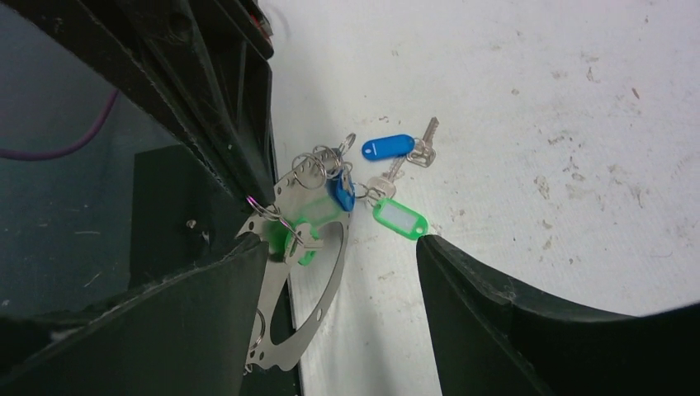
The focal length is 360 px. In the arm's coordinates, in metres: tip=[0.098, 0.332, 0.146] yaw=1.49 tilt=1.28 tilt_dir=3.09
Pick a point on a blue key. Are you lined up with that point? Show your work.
Blue key: pixel (392, 146)
Spot straight below the gripper: (360, 294)
Gap right in the picture ≈ 0.033 m
Gap up in the picture ≈ 0.131 m
Picture right, in the arm's axes = (cos(yaw), sin(yaw)) = (cos(1.49), sin(1.49)) = (0.081, 0.997)
Picture up, in the arm's axes = (-sin(yaw), cos(yaw)) = (-0.997, 0.081)
Move = gap right × picture right + gap up × picture up = 0.033 × (0.081, 0.997) + 0.131 × (-0.997, 0.081) = (-0.128, 0.044) m
Target = tip + move = (0.098, 0.332) + (-0.128, 0.044) = (-0.030, 0.376) m
Length of the move = √((-0.128)² + 0.044²) = 0.135 m
Lined up (within 0.02 m)? 0.135 ≥ 0.02, so no
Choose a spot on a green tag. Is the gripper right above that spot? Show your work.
Green tag: pixel (397, 218)
Spot straight below the gripper: (360, 294)
Gap right in the picture ≈ 0.033 m
Gap up in the picture ≈ 0.063 m
Picture right, in the arm's axes = (cos(yaw), sin(yaw)) = (cos(1.49), sin(1.49)) = (0.081, 0.997)
Picture up, in the arm's axes = (-sin(yaw), cos(yaw)) = (-0.997, 0.081)
Move = gap right × picture right + gap up × picture up = 0.033 × (0.081, 0.997) + 0.063 × (-0.997, 0.081) = (-0.060, 0.038) m
Target = tip + move = (0.098, 0.332) + (-0.060, 0.038) = (0.038, 0.370) m
Length of the move = √((-0.060)² + 0.038²) = 0.071 m
Lined up (within 0.02 m)? 0.071 ≥ 0.02, so no
